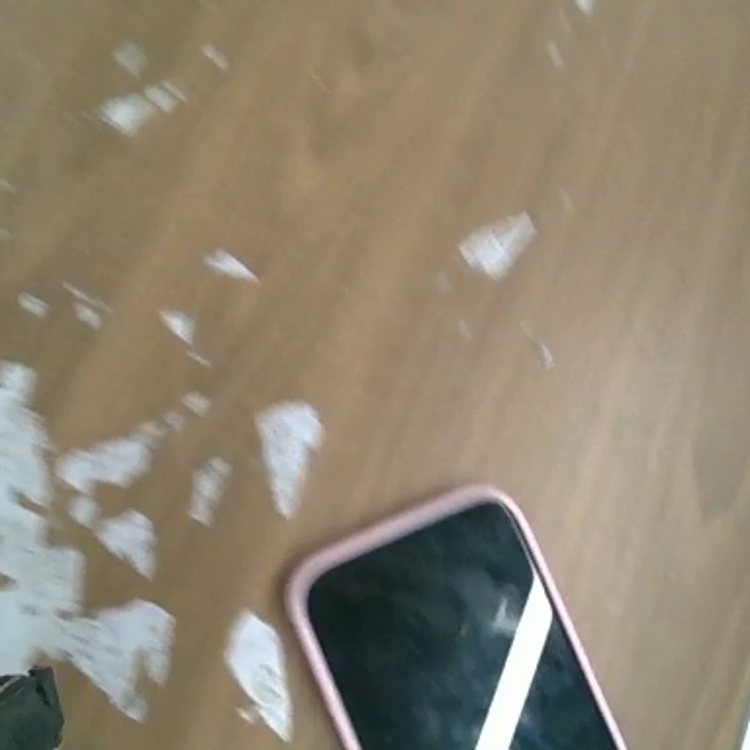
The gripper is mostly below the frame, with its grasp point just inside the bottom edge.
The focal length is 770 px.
The approach-axis offset between the TCP and the pink-cased phone is 13.1 cm.
To bring the tool in line with the pink-cased phone, nudge it right.
